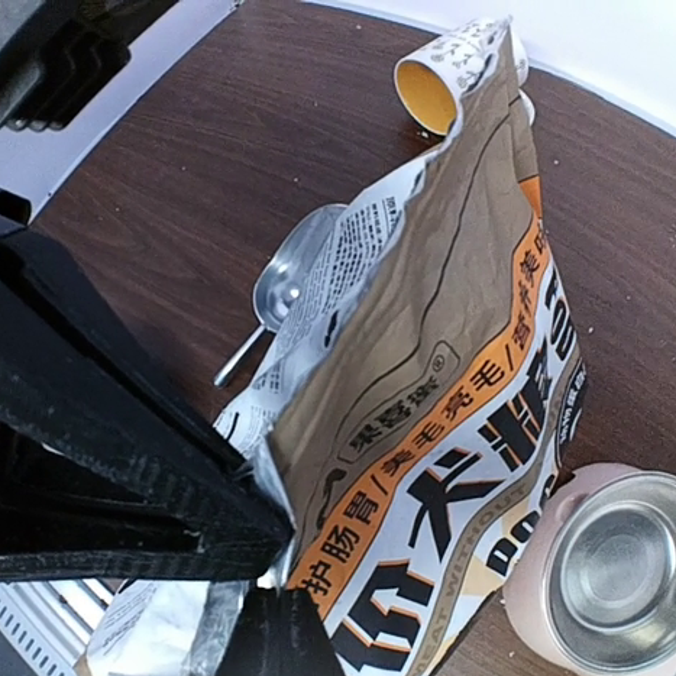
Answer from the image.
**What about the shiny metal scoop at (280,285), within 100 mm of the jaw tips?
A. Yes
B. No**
B

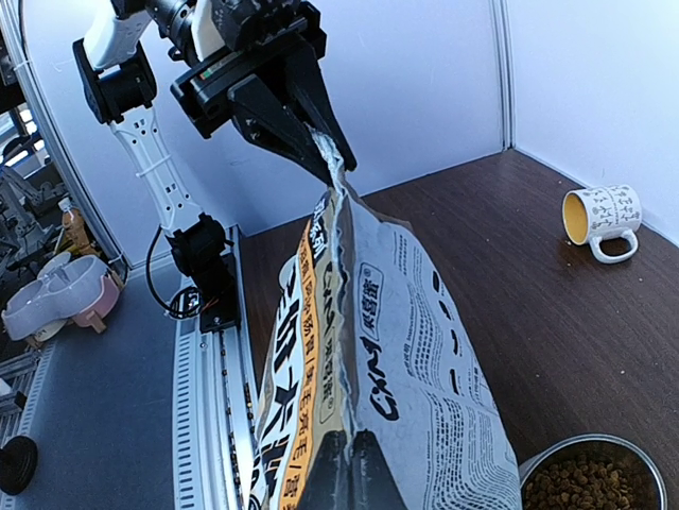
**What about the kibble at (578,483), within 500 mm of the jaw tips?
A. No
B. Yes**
B

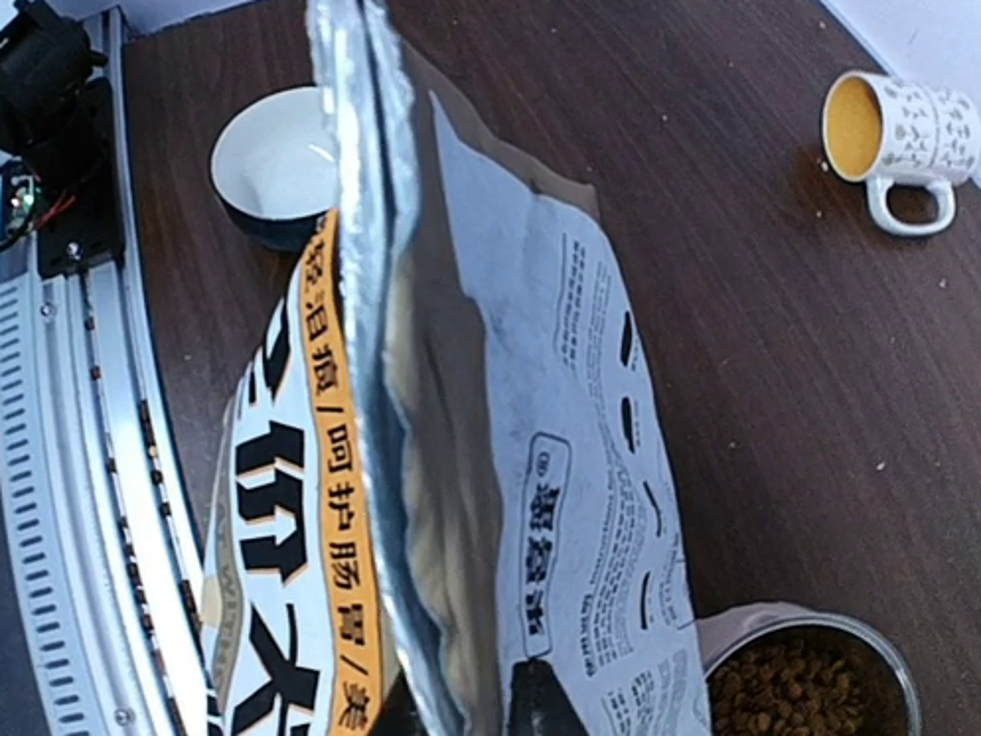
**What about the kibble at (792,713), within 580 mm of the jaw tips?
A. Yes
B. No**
A

